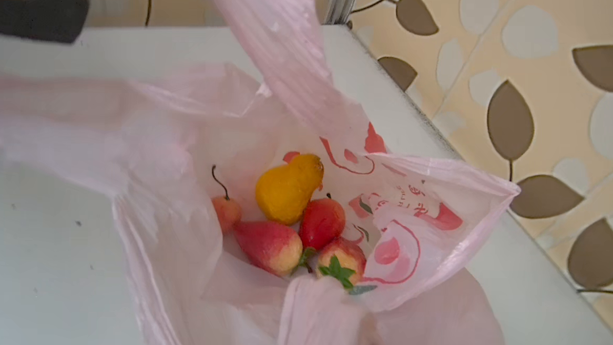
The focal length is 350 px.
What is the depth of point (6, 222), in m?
0.33
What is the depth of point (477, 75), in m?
0.59
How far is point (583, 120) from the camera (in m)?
0.49
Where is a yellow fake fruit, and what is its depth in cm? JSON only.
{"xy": [284, 187], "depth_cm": 38.3}
